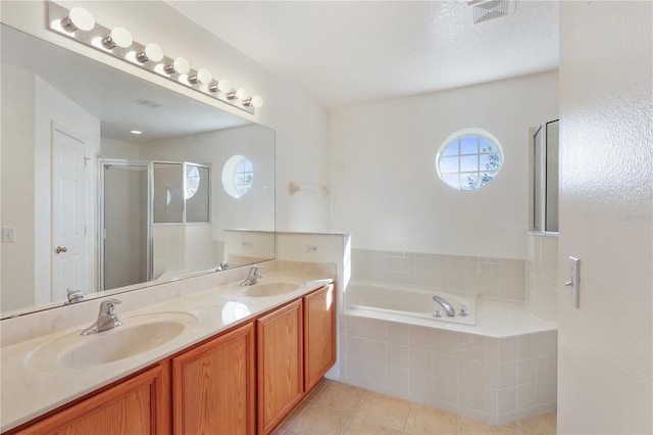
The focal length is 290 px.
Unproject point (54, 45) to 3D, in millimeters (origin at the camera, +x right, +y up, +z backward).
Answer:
(-1142, 722, -1216)

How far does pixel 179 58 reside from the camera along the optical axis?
1.67m

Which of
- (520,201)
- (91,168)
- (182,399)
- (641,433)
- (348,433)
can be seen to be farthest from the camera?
(520,201)

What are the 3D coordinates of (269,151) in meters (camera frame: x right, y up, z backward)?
(-0.49, 0.57, -2.53)

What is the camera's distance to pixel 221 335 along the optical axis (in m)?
1.26

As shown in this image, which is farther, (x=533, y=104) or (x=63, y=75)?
(x=533, y=104)

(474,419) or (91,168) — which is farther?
(474,419)

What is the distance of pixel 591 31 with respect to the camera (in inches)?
28.0

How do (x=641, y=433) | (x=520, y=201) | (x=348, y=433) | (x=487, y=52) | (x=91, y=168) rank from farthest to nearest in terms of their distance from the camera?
(x=520, y=201) > (x=487, y=52) > (x=348, y=433) > (x=91, y=168) > (x=641, y=433)

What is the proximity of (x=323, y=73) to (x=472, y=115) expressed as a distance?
59.5 inches

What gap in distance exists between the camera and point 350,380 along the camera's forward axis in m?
2.24

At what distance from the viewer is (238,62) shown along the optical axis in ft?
7.14

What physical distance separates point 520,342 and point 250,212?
2.13 meters

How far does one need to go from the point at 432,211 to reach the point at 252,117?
6.49ft

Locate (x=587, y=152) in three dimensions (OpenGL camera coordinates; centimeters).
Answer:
(66, 16, -74)

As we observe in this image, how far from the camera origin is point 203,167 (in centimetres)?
191

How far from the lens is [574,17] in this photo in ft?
2.66

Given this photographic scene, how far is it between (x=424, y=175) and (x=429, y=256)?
86 cm

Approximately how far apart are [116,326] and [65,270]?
1.12ft

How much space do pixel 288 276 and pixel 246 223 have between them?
533mm

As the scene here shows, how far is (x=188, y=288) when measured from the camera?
5.62 ft

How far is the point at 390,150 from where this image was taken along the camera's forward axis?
3.21m

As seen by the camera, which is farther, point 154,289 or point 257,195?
point 257,195
